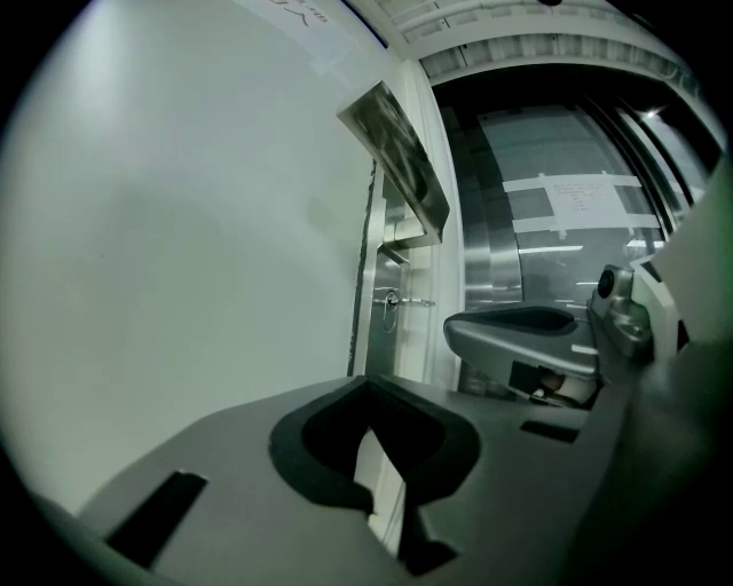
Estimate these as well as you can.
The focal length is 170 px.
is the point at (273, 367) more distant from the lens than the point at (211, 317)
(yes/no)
yes

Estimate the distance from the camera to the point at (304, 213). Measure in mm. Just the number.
103

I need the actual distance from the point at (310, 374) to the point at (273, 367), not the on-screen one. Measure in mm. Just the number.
28

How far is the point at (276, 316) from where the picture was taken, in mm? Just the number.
89

